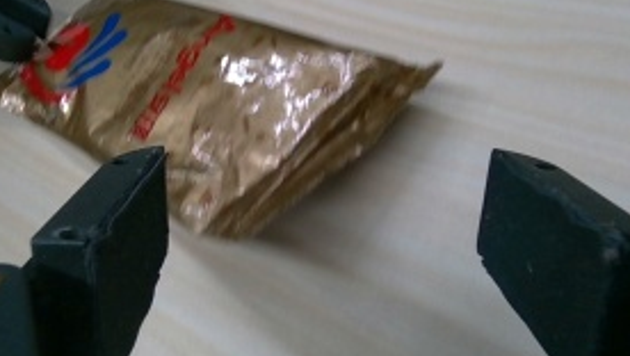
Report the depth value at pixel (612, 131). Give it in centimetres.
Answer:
17.3
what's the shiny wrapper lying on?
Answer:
a pale wood-grain surface
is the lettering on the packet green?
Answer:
No, the lettering on it is red.
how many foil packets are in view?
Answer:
There is one foil packet in view.
